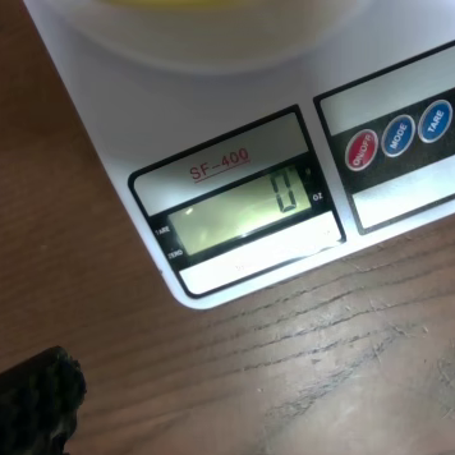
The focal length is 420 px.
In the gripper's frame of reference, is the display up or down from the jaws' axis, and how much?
1.4 cm up relative to the gripper axis.
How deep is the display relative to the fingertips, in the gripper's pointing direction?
I'd say 7.6 cm.
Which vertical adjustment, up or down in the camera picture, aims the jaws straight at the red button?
Move up in the image.
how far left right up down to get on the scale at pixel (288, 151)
Move the gripper 0.5 cm to the right and 3.1 cm up.
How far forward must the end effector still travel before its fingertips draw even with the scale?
7.8 cm.
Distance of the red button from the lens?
The depth is 15.3 cm.
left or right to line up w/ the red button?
Pretty sure it's right.
